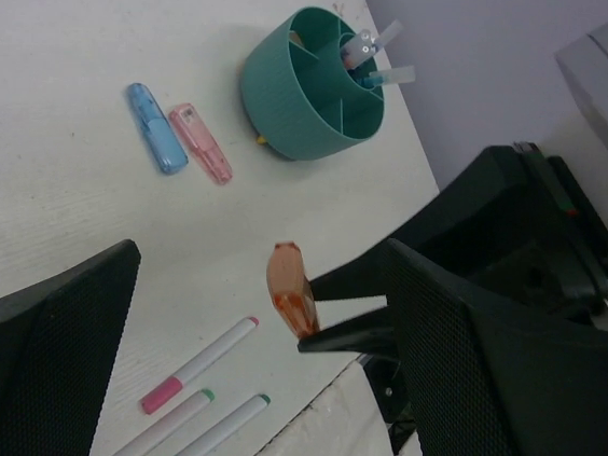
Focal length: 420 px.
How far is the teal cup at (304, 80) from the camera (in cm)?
41.1
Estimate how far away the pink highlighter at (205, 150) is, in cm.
39.7
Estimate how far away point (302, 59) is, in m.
0.412
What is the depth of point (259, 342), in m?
0.396
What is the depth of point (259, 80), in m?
0.415
